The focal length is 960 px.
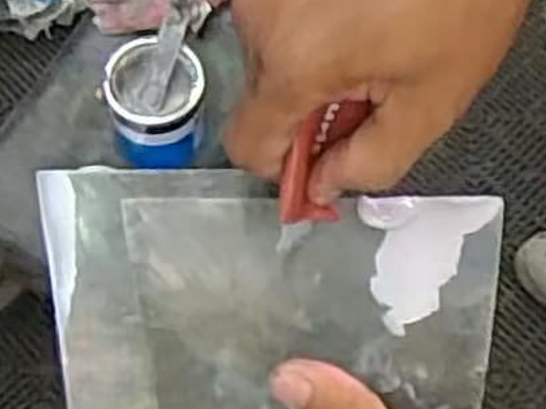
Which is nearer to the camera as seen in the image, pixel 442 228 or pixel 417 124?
pixel 417 124

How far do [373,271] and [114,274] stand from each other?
0.354 ft

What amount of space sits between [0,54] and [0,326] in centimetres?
42.5

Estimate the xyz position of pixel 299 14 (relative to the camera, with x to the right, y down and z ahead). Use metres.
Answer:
(0.009, -0.062, 0.310)

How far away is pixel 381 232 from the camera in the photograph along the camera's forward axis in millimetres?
376

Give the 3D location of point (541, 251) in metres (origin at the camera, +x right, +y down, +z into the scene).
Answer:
(0.378, 0.065, 1.376)

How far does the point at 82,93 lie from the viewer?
112.5 centimetres

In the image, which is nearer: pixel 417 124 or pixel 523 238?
pixel 417 124

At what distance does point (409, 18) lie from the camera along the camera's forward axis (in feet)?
0.988

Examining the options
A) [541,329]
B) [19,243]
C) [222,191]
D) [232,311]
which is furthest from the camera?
[541,329]

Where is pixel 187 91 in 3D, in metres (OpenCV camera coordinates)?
(-0.090, -0.118, 1.000)

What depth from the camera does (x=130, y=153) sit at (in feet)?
3.532

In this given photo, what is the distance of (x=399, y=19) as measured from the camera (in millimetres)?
301

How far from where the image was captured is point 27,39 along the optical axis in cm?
147.1

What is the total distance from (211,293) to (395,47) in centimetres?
12.0

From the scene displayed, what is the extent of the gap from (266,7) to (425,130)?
70mm

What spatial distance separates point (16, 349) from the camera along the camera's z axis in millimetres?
1314

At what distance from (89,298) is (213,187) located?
0.069 meters

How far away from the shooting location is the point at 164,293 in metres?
0.364

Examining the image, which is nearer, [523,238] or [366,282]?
[366,282]

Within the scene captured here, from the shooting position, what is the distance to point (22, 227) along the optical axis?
3.467ft

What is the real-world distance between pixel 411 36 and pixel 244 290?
0.120 metres

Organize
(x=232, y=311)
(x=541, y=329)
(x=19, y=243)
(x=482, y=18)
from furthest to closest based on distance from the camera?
(x=541, y=329), (x=19, y=243), (x=232, y=311), (x=482, y=18)
